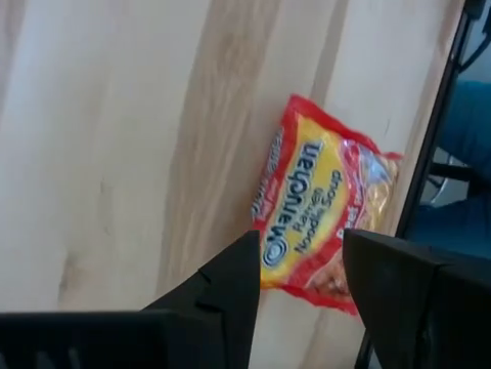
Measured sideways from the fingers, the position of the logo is 7mm to the left.
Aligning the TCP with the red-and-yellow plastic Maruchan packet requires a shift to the right.
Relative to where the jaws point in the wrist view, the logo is 66mm down.
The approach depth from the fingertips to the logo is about 109mm.
